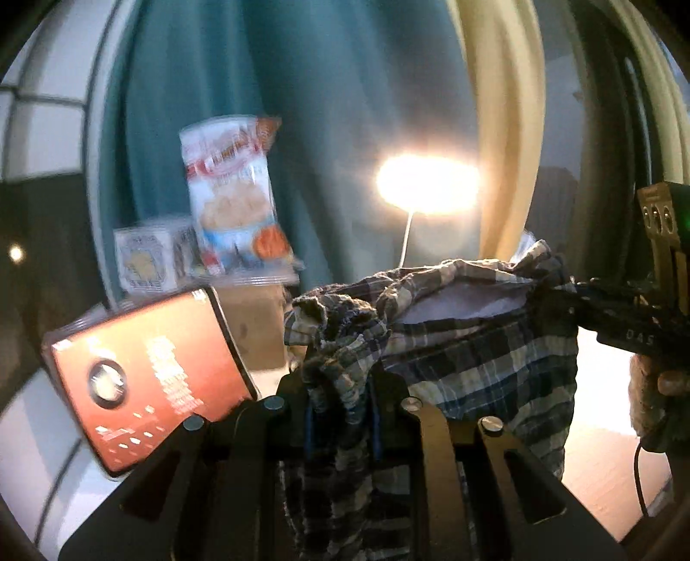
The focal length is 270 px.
How far is the snack bag from me, looking through this camera?
Its depth is about 392 millimetres.

Depth ordering question: the spot at pixel x=293, y=403 in front of the spot at pixel x=359, y=151 relative to the camera?
yep

Please compute the straight-line distance between the spot at pixel x=247, y=234 and the orange-screened tablet seen at x=142, y=380.
I get 270 millimetres.

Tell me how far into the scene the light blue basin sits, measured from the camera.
I don't see any light blue basin in this image.

